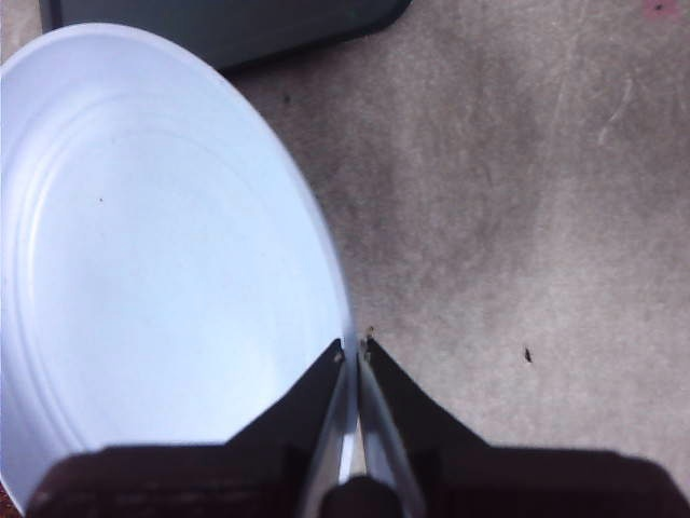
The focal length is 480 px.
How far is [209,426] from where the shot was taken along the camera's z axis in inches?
7.41

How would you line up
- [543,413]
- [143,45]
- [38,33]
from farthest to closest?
[38,33], [543,413], [143,45]

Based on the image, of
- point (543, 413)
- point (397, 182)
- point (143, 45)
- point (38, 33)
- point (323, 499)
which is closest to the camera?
point (323, 499)

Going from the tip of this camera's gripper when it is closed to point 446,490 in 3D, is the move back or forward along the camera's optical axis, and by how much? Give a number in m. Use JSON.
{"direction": "back", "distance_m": 0.069}

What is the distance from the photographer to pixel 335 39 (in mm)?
223

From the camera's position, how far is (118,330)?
0.204 metres

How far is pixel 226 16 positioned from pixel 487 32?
0.137 m

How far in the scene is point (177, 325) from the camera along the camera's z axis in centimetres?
18.9

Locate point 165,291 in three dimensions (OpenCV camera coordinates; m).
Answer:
(-0.073, 0.013, 0.189)

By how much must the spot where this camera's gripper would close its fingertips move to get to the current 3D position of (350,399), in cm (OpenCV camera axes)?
(-0.2, 0.6, -0.2)

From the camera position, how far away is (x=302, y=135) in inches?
9.52

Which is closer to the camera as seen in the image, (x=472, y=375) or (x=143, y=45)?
(x=143, y=45)

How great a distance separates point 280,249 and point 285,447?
103 millimetres

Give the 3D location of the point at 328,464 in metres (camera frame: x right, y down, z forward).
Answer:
(-0.005, 0.040, 0.093)

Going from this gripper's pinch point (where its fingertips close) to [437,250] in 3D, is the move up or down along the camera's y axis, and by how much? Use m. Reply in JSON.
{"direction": "up", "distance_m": 0.033}

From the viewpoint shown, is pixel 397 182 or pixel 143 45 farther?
pixel 397 182

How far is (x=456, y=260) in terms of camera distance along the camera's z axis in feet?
0.677

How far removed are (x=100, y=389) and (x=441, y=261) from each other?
0.519ft

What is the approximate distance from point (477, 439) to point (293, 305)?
88mm

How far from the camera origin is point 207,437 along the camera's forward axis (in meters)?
0.189

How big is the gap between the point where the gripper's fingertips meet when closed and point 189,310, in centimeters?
8.9

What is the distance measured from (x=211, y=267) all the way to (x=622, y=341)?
151 millimetres

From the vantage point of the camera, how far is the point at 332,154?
23.4 centimetres

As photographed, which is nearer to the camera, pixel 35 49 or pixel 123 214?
pixel 35 49

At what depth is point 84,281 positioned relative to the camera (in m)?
0.206

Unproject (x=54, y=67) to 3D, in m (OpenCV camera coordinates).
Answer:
(-0.102, -0.065, 0.166)

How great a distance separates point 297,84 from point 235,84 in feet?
0.136
